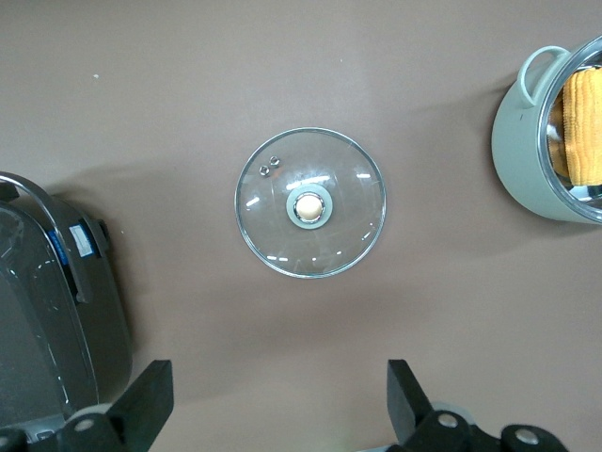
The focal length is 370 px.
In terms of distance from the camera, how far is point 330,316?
23.95 inches

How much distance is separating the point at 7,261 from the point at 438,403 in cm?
66.9

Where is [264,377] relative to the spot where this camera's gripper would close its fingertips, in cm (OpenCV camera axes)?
(-5.7, 19.0, 46.0)

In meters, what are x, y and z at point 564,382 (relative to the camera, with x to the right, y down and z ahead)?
(0.447, 0.261, 0.619)

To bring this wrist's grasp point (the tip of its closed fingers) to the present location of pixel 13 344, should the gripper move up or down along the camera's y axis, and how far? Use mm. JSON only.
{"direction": "down", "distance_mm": 71}

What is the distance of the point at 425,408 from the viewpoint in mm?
114

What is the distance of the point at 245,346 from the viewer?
617mm

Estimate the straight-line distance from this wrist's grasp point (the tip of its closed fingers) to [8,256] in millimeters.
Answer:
425

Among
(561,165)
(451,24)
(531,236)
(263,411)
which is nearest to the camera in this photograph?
(561,165)

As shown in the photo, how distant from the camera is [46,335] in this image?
429 millimetres

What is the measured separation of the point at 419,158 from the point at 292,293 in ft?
0.974

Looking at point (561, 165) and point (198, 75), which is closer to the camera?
point (561, 165)

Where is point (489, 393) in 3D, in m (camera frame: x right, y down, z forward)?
(0.320, 0.281, 0.624)

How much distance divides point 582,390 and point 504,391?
132 mm

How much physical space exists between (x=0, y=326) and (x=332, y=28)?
58.8cm

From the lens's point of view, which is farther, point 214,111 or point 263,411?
point 263,411

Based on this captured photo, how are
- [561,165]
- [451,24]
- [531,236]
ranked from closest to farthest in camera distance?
[561,165], [451,24], [531,236]

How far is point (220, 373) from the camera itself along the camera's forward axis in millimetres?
625

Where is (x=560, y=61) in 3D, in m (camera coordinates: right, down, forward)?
(0.312, -0.205, 0.440)

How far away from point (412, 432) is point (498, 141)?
529 mm

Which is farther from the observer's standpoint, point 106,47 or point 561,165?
point 106,47

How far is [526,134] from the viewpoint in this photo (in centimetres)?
46.7

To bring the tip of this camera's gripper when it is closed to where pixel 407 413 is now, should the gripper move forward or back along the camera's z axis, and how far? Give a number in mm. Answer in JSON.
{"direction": "back", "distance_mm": 46}

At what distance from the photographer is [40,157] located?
0.575 meters

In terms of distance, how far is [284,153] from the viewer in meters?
0.572

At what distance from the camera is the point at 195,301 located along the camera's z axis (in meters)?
0.607

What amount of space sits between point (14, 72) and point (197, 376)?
56.3 cm
